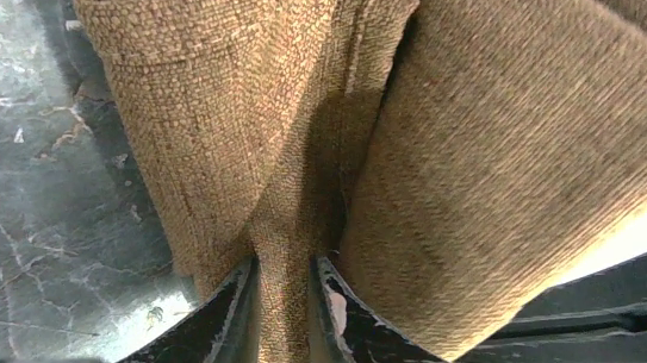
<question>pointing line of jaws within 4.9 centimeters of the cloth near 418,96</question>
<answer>Nope.</answer>
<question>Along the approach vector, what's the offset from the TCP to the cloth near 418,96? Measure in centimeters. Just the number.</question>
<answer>1.1</answer>
